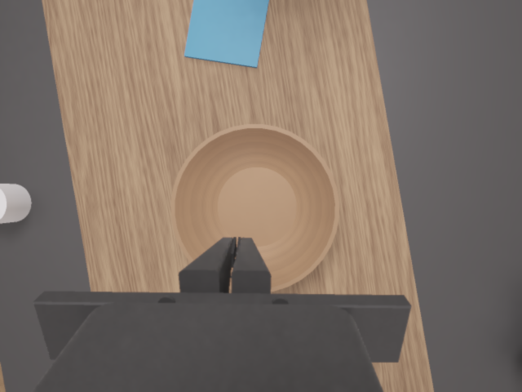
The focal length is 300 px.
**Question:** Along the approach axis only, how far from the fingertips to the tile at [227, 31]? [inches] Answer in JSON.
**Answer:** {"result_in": 5.8}

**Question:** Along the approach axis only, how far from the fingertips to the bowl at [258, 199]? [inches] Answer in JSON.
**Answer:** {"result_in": 3.8}

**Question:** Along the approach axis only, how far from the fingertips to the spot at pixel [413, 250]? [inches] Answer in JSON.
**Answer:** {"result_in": 3.1}

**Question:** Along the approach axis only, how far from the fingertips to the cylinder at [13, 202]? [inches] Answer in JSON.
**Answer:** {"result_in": 3.8}

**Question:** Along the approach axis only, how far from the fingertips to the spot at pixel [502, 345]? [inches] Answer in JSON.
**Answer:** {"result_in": 2.0}

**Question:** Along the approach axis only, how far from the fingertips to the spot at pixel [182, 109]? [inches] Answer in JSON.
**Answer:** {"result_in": 5.1}

